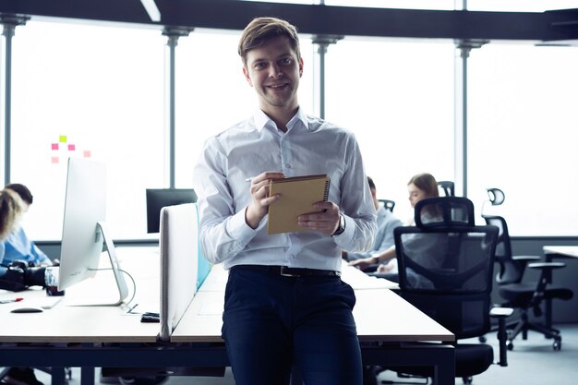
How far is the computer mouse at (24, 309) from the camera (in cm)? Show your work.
Edges: (11, 310), (43, 310)
Real span ≈ 11.9 cm
Span in the image = 43 - 11 = 32 px
Focal length ≈ 610 px
Depth = focal length * real span / span in the image = 610 * 11.9 / 32 = 226.8 cm
